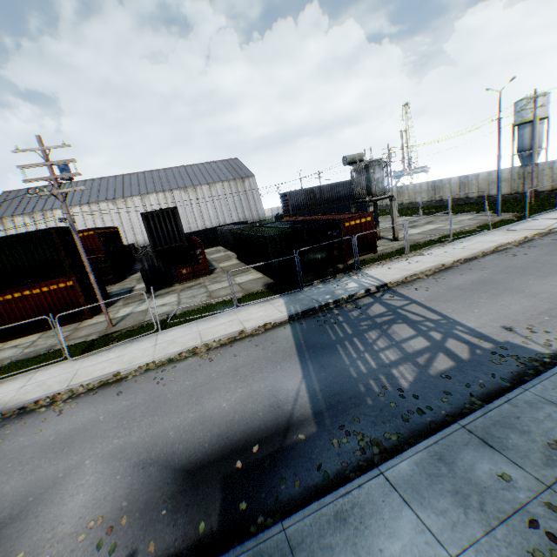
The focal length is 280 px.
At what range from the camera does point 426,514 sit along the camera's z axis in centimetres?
412

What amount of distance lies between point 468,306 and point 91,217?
58.8 meters

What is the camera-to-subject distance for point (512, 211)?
25156 millimetres

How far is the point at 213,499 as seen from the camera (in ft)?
17.0

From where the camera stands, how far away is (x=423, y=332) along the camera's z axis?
926 centimetres

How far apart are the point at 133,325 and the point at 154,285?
8.04 metres

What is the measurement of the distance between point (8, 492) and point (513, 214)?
33.1 meters

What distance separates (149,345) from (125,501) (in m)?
7.33

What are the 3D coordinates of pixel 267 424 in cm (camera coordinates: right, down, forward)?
(-26, 351, 670)

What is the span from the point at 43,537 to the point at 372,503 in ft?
19.6

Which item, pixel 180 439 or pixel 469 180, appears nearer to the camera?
pixel 180 439

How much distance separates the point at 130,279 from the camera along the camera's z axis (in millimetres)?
30047

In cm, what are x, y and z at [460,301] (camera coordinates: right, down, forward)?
(708, 90, 1082)

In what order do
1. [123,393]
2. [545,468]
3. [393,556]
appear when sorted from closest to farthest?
1. [393,556]
2. [545,468]
3. [123,393]

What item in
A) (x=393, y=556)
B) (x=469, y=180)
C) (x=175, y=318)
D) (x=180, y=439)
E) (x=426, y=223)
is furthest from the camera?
(x=469, y=180)

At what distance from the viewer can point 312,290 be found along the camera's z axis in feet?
49.0

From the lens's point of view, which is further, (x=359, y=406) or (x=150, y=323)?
(x=150, y=323)

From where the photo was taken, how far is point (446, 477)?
4566mm

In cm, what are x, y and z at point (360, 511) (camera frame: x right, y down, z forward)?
(128, 362, 433)

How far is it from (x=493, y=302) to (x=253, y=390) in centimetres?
921

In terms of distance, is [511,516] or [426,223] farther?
[426,223]

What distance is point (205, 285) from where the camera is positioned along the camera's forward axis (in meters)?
20.9

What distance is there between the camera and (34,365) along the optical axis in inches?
494
